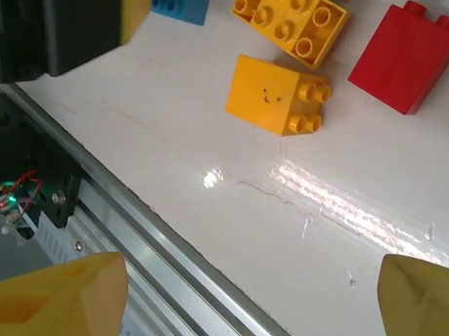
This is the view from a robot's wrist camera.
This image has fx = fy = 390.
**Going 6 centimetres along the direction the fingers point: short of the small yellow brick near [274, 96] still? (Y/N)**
Y

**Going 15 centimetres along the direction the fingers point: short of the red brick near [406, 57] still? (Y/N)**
N

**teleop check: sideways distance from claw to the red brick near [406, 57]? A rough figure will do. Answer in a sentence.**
The sideways correction needed to align the end effector with the red brick near [406, 57] is 7 centimetres to the right.

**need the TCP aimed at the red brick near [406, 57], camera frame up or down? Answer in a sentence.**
Going by the hand-eye camera, the hand must shift toward the red brick near [406, 57] up.

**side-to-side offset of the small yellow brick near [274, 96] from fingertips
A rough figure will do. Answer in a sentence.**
Lining my fingers up with the small yellow brick near [274, 96] takes a sideways move of 1 centimetre to the right.

